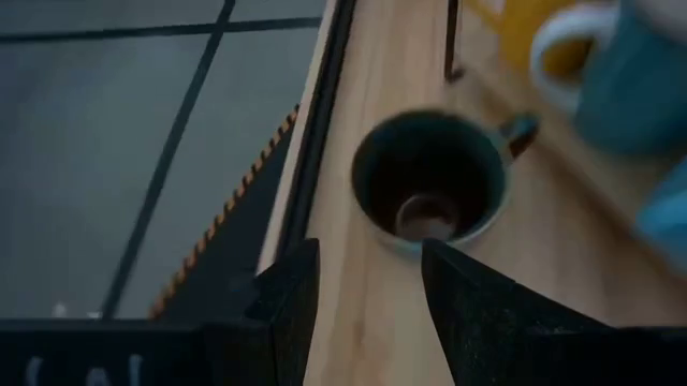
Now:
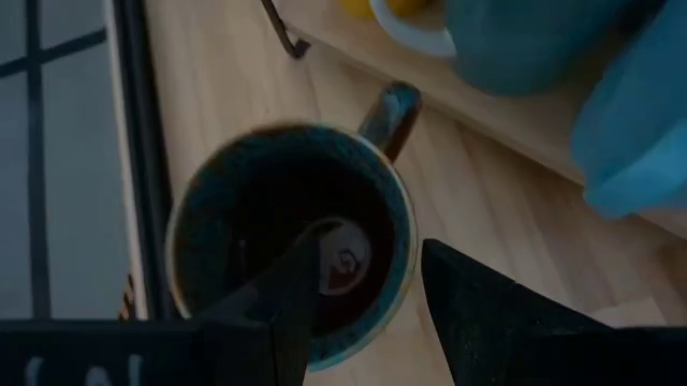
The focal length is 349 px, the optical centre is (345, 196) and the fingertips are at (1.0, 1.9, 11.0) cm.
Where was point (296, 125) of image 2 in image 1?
[450, 115]
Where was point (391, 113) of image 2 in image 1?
[515, 129]
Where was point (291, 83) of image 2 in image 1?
[438, 100]
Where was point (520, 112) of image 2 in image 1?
[614, 165]
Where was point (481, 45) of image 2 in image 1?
[601, 106]
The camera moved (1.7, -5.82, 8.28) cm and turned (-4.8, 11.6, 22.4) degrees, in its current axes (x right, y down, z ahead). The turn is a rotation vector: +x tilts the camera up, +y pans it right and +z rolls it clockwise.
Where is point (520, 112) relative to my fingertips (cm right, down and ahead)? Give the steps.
In image 1: (614, 165)
Lens distortion: small
Corrected for the turn = (614, 165) rotated by (4.8, -11.6, -22.4) degrees = (488, 63)
Disparity in y = 63 - 112 = -49 px
Pixels from centre = 63 - 196 = -133 px
Depth = (focal length · move down - pixels from centre · move ahead) / disparity = (349 · (-5.82) - (-133) · 8.28) / (-49) = (-2031.18 - (-1101.24)) / (-49) = -929.94 / (-49) = 19.0 cm
Right of the camera = (x - centre x) · depth / focal length = (520 - 345) · 19.0 / 349 = 9.5 cm
Down from the camera = (y - centre y) · depth / focal length = (112 - 196) · 19.0 / 349 = -4.6 cm
Offset = (right, down, depth) - fingertips = (9.5, -4.6, 19.0) - (1.0, 1.9, 11.0) = (8.5, -6.5, 8.0) cm
Between the fingers? no
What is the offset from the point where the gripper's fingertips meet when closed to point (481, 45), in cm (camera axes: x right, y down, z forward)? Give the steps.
In image 1: (601, 106)
Lens distortion: small
Corrected for the turn = (601, 106) rotated by (4.8, -11.6, -22.4) degrees = (460, 14)
Disparity in y = 14 - 45 = -31 px
Pixels from centre = 14 - 196 = -182 px
Depth = (focal length · move down - pixels from centre · move ahead) / disparity = (349 · (-5.82) - (-182) · 8.28) / (-31) = (-2031.18 - (-1506.96)) / (-31) = -524.22 / (-31) = 16.9 cm
Right of the camera = (x - centre x) · depth / focal length = (481 - 345) · 16.9 / 349 = 6.6 cm
Down from the camera = (y - centre y) · depth / focal length = (45 - 196) · 16.9 / 349 = -7.3 cm
Offset = (right, down, depth) - fingertips = (6.6, -7.3, 16.9) - (1.0, 1.9, 11.0) = (5.6, -9.2, 5.9) cm
Between the fingers? no
